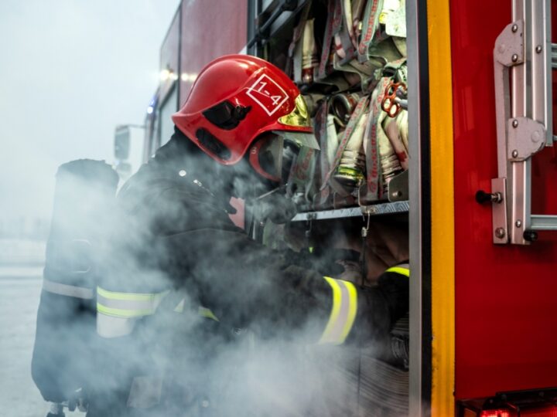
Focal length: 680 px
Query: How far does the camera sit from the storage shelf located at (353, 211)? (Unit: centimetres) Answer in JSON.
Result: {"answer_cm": 166.0}
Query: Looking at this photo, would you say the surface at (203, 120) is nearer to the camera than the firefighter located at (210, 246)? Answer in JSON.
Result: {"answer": false}
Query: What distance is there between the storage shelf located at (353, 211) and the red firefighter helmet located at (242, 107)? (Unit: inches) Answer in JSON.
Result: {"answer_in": 14.7}
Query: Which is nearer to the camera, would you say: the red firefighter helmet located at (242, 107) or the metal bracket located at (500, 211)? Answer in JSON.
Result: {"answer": "metal bracket"}
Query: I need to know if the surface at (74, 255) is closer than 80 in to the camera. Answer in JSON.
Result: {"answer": true}
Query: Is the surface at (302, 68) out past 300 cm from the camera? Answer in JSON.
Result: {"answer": false}
